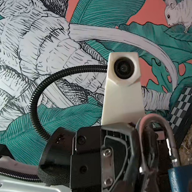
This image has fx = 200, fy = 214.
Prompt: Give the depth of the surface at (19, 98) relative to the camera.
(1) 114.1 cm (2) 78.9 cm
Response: 2

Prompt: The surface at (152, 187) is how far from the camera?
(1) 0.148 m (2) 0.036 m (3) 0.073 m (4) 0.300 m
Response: 1

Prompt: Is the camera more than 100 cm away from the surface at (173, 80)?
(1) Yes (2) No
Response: 2

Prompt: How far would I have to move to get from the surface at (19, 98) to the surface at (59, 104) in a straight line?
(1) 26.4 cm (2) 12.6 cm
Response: 2

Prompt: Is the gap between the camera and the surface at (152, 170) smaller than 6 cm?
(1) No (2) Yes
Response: 1

